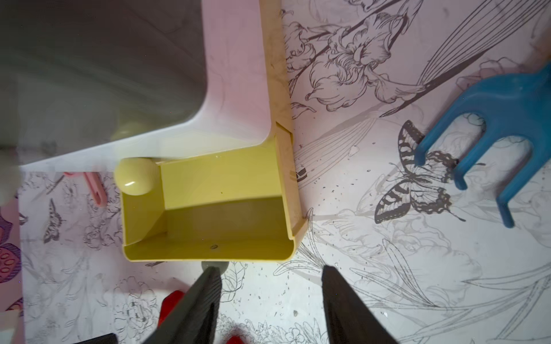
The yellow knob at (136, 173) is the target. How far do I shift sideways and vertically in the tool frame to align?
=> 97 mm left, 22 mm up
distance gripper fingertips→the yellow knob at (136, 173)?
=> 116 mm
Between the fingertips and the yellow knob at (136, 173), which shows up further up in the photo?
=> the yellow knob at (136, 173)
